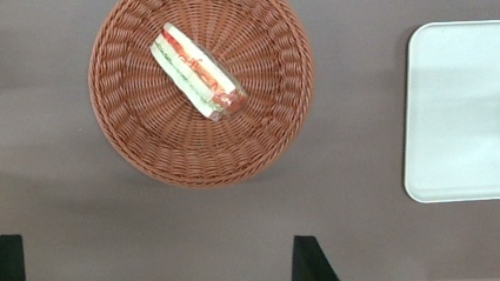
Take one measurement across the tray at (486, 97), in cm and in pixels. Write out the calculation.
Physical size ≈ 25.4 cm
Edges: (486, 21), (486, 199)
Size in the image = 199 − 21 = 178 px
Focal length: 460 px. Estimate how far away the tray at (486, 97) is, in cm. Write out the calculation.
Distance from the camera = focal length × physical size / size in the image = 460 × 25.4 / 178 = 65.6 cm
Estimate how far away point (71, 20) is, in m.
0.609
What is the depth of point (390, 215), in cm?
66.0
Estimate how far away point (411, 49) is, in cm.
61.7
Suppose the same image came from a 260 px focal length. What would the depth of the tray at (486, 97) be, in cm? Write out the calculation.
Distance from the camera = focal length × physical size / size in the image = 260 × 25.4 / 178 = 37.1 cm
